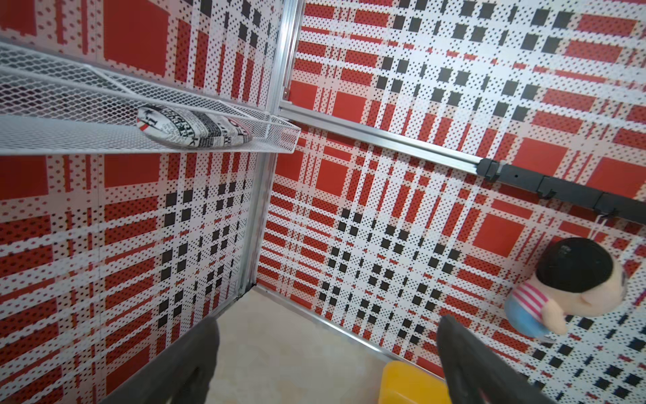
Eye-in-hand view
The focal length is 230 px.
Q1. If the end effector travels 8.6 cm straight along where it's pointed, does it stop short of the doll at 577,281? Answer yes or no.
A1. Yes.

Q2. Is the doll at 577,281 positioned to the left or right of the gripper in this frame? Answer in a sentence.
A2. With the gripper as reference, the doll at 577,281 sits to the right.

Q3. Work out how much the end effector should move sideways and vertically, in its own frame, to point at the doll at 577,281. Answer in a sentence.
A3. The in-plane displacement from the gripper axis to the doll at 577,281 amounts to 37.1 cm right and 16.3 cm down.

